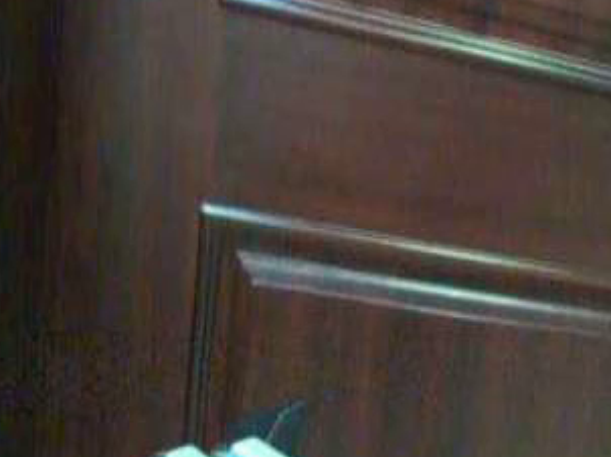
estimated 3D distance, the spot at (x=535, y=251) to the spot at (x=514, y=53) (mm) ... 133
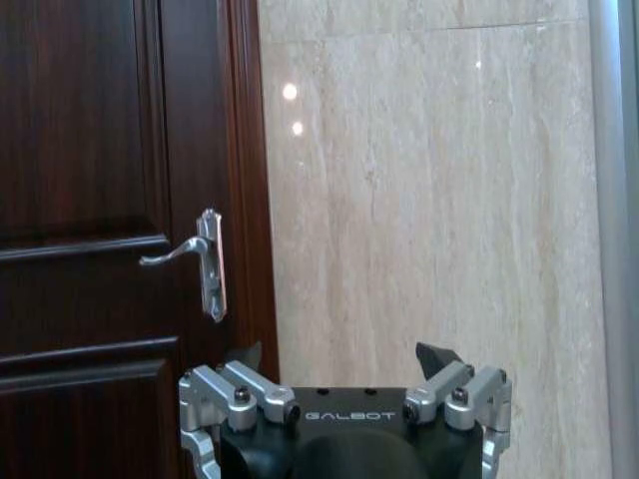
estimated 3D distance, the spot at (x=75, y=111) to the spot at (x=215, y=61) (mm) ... 252
